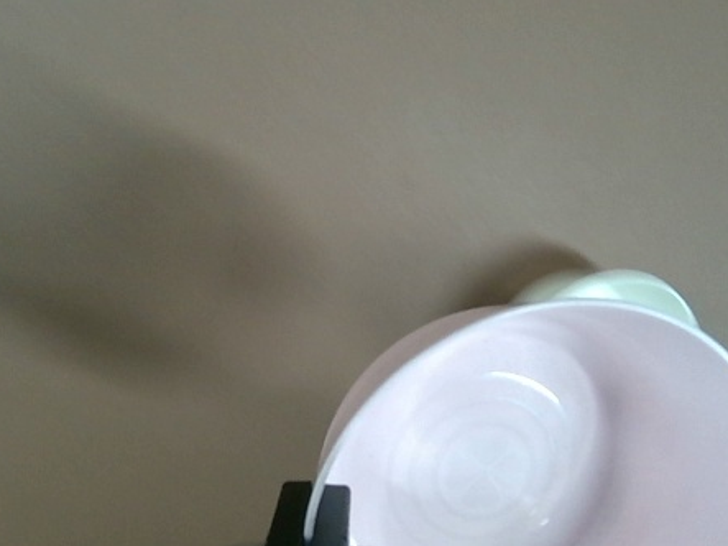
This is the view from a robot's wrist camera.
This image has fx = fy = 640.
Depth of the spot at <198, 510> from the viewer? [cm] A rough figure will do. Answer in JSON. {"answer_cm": 35}
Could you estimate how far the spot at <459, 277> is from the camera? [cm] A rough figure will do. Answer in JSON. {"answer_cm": 35}
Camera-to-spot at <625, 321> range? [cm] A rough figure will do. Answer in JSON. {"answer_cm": 16}
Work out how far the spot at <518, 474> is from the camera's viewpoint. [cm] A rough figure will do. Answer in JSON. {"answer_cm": 19}
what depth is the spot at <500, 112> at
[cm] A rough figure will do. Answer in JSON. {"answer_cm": 33}
